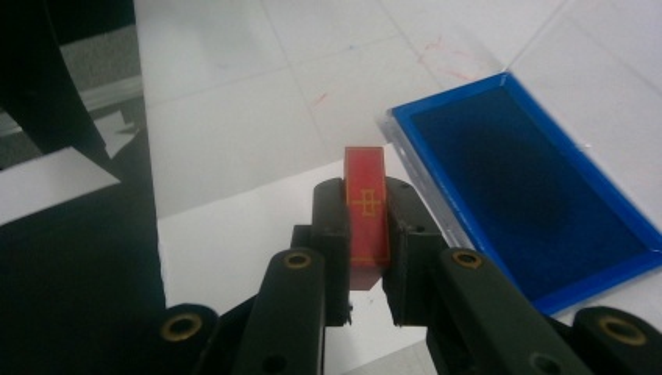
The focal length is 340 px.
camera proximity the blue tray @ (531, 194) vs the small red block @ (367, 205):
The small red block.
more distant of the spot at pixel (180, 324) / the spot at pixel (300, 119):
The spot at pixel (300, 119).
shallower of the spot at pixel (355, 288) and the spot at pixel (28, 339):
The spot at pixel (355, 288).
range to the spot at pixel (367, 207):
91 mm.
larger camera distance the spot at pixel (234, 22) or the spot at pixel (339, 153):
The spot at pixel (234, 22).
